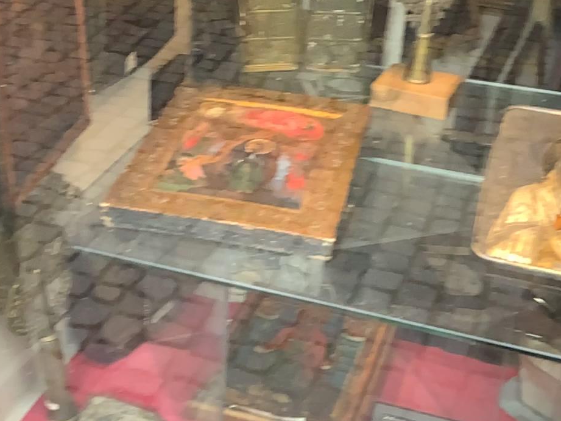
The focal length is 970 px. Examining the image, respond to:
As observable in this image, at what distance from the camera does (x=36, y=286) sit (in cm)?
139

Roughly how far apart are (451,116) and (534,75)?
9 centimetres

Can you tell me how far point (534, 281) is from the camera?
106cm

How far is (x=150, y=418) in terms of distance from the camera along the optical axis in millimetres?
1436

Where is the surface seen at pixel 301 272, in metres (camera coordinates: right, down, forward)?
(0.02, 0.07, 1.07)

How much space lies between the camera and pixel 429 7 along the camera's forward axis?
0.84m

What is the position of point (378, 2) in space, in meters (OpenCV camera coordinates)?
(0.09, -0.19, 0.86)

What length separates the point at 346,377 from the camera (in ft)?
3.48

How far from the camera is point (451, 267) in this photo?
107cm

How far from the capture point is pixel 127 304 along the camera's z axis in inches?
55.8

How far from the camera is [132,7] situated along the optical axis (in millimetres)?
911

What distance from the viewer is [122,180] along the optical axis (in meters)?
1.13

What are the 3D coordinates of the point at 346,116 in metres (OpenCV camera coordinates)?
(0.07, -0.09, 0.95)
